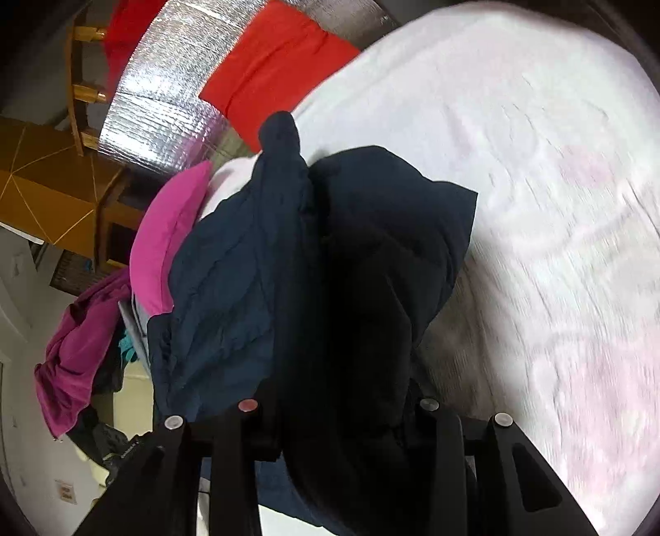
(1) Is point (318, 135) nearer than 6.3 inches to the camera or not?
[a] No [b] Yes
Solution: a
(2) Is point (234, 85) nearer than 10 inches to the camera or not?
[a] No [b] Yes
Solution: a
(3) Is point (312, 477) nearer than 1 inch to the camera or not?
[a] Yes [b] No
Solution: b
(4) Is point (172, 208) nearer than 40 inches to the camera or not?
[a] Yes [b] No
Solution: a
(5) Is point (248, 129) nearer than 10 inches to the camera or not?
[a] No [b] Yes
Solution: a
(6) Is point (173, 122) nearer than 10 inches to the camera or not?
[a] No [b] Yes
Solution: a
